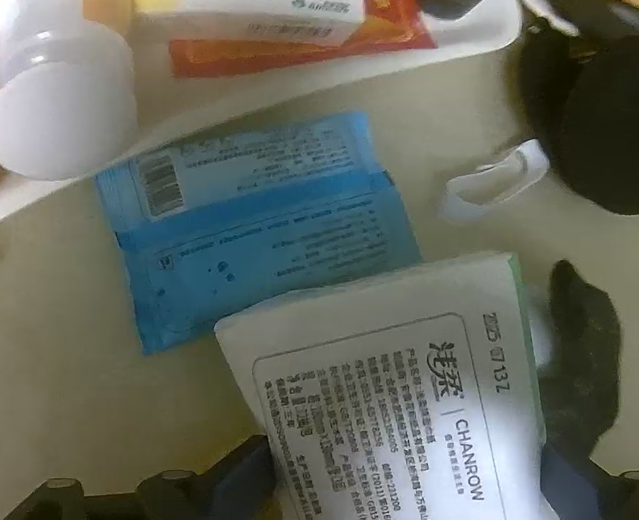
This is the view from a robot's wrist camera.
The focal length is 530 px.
Which has the lower depth value, the white tray at (472,35) or the blue wipes pack at (258,206)? Reply in plain English.
The blue wipes pack is nearer the lens.
farther from camera: the black cap at (636,128) than the white tissue pack at (393,421)? Answer yes or no.
yes
depth check: the black cloth at (586,363) vs pixel (269,457), which is farther
Reply in plain English.
It would be the black cloth at (586,363).
I'd like the distance from the camera to the white bottle at (58,85). [inches] Reply in plain English.
The white bottle at (58,85) sits about 5.4 inches away.
Pixel (285,448) — depth (inches)? Reply in plain English.
Estimated at 5.3 inches.
Tell me how far into the scene pixel (336,484) sits, measured from the camera. [inches] Reply in plain English.
Estimated at 5.2 inches.
Tell me how far it is between the black cloth at (586,363) and the white tray at (472,35). [inches] Reply in plain English.
I'd say 7.8 inches.
Say how far pixel (50,20) is from the blue wipes pack at (258,206). [inches] Reply in plain English.
Best guess: 4.3 inches.
